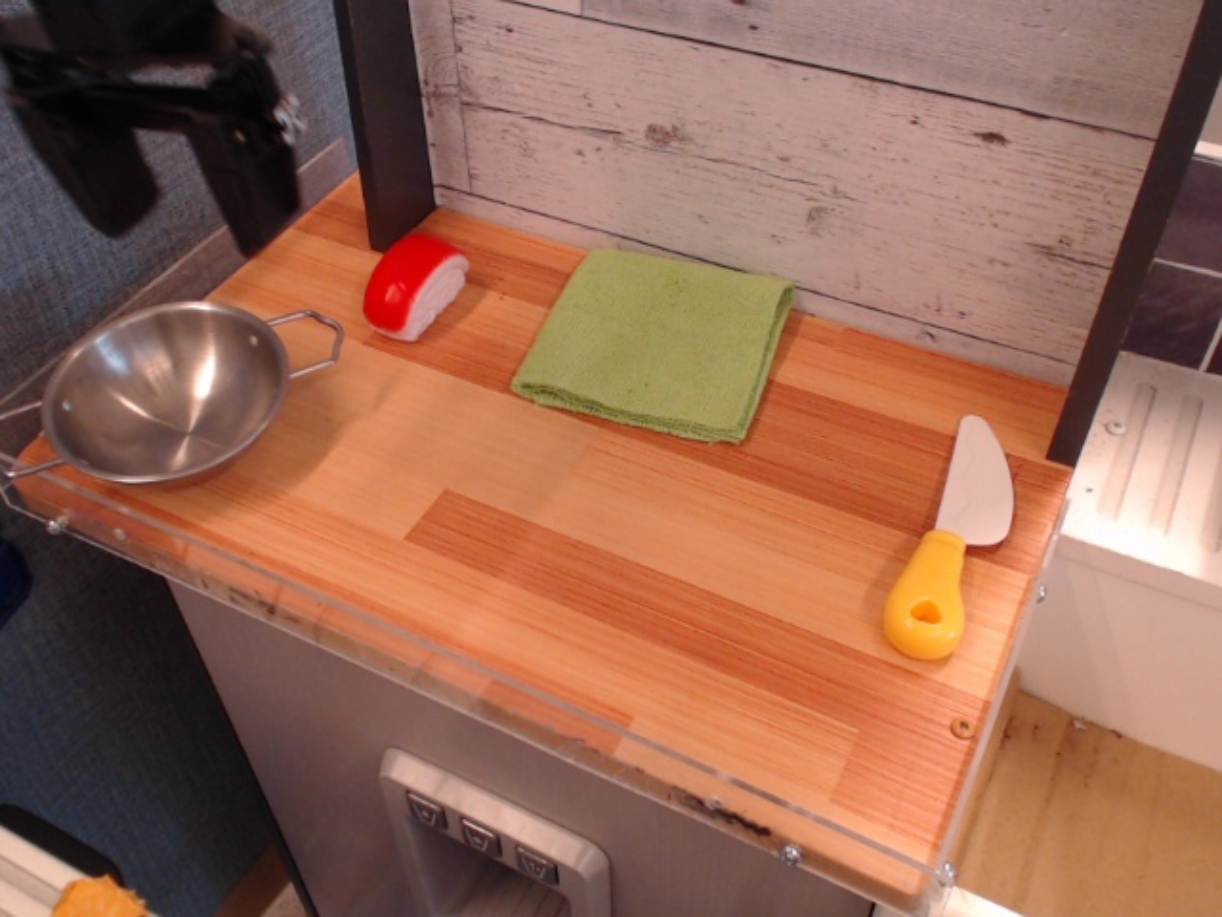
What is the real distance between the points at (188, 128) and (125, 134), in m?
0.063
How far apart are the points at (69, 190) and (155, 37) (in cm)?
6.8
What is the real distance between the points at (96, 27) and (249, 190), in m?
0.056
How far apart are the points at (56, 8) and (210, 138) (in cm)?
5.2
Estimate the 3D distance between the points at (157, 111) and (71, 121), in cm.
3.5
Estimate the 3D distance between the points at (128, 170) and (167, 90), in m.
0.047
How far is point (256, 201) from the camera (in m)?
0.338
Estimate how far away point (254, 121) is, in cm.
32.4
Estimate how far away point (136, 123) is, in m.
0.343
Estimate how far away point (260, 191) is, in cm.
35.0
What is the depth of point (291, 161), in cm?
35.1
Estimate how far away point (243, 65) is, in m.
0.314
